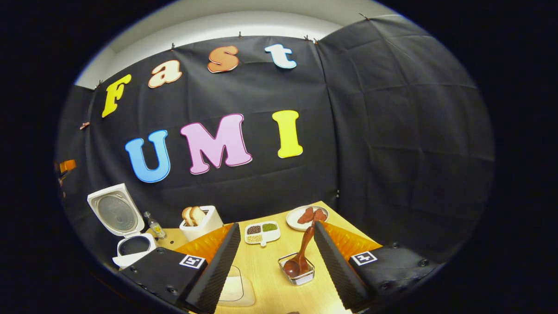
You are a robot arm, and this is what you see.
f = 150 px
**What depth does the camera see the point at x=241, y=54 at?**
I'd say 0.718 metres.

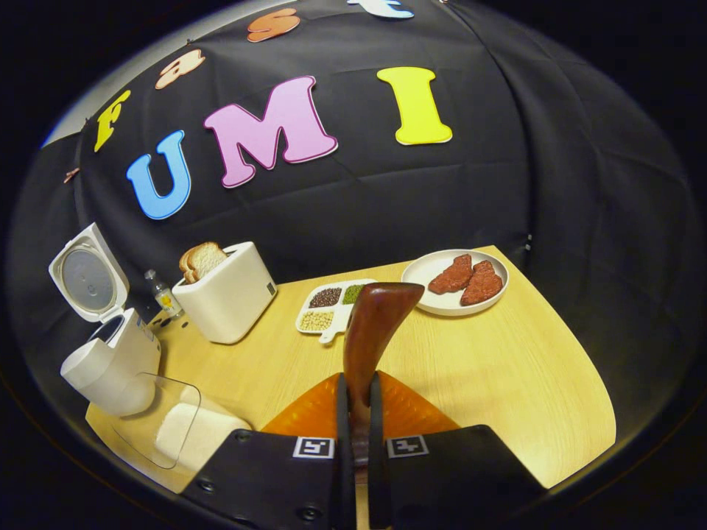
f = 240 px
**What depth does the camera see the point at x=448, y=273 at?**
I'd say 0.424 metres.

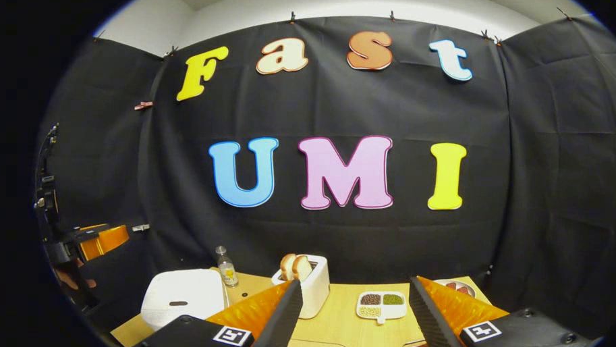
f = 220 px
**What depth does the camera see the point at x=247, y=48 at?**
I'd say 0.884 metres.

